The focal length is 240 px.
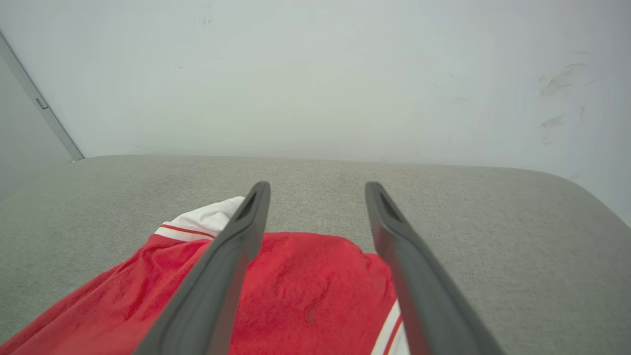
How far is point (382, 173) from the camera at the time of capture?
0.419 metres

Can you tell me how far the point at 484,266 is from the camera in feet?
0.842

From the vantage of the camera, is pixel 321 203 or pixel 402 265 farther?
pixel 321 203

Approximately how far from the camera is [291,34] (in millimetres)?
508

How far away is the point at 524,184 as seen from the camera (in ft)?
1.241

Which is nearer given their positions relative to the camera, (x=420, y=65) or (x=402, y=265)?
(x=402, y=265)

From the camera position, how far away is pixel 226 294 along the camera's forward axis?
6.6 cm

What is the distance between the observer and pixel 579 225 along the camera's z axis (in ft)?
0.982

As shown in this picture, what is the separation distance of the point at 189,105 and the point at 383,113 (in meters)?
0.507

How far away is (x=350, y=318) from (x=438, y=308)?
0.584 feet

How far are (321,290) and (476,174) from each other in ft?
1.148

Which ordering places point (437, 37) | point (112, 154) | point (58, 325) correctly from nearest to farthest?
point (58, 325)
point (437, 37)
point (112, 154)

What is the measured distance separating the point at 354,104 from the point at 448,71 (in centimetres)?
20.3

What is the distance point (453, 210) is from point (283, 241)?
0.785 ft

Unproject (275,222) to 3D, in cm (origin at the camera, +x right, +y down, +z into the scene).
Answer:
(-5.3, 6.4, 32.7)

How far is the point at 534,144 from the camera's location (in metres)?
0.540

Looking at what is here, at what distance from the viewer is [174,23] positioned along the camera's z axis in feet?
1.760

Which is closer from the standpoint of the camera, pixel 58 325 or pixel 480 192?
pixel 58 325

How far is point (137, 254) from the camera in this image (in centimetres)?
27.8

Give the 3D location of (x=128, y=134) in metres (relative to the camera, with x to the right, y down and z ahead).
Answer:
(-0.586, -0.127, 0.748)

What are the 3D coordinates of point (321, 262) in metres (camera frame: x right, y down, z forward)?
(0.007, 0.083, 0.229)

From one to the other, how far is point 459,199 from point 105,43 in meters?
0.868

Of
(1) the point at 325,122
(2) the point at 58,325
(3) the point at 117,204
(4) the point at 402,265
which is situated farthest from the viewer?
(1) the point at 325,122
